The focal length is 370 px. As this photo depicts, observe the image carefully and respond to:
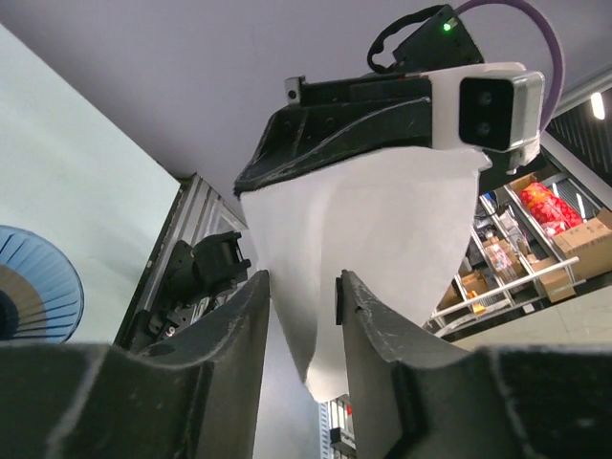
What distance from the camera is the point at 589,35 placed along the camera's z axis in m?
0.683

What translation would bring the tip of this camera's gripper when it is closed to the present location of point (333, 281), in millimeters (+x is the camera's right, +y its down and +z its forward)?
(12, 2, 3)

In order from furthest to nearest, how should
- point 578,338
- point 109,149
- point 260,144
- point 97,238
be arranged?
point 578,338
point 109,149
point 97,238
point 260,144

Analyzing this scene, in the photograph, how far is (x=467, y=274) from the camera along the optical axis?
420.5 centimetres

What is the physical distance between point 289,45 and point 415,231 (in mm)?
616

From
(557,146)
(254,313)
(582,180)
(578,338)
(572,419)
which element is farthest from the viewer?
(557,146)

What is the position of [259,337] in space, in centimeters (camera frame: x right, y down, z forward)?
(-1.5, 3.1, 11.0)

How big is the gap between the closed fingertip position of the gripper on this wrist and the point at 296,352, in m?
0.033

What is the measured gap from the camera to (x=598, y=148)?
150.54 inches

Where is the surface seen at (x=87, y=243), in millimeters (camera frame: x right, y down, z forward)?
(-317, 16, 530)

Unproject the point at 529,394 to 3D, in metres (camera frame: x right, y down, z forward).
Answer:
(0.019, 0.014, 0.032)

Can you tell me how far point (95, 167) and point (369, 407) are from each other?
0.659 metres

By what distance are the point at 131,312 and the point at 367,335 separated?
539 millimetres

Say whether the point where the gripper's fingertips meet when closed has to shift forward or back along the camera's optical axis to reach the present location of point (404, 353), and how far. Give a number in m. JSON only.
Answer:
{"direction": "back", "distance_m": 0.079}

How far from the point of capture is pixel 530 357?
3.4 cm

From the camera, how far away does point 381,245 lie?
16.0 centimetres

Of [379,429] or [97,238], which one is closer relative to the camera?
[379,429]

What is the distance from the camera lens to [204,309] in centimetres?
65.9

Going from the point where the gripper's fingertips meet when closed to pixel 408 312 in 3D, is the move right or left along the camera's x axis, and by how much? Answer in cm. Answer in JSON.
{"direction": "right", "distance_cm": 4.4}

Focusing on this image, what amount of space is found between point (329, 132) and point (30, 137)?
1.680 ft

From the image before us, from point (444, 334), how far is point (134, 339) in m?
4.150

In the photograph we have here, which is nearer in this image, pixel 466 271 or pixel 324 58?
pixel 324 58

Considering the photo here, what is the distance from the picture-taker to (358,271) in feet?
0.508

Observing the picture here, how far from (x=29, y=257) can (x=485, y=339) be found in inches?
172.91

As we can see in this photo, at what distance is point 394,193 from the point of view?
6.40 inches

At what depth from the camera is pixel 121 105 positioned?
732mm

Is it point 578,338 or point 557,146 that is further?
point 557,146
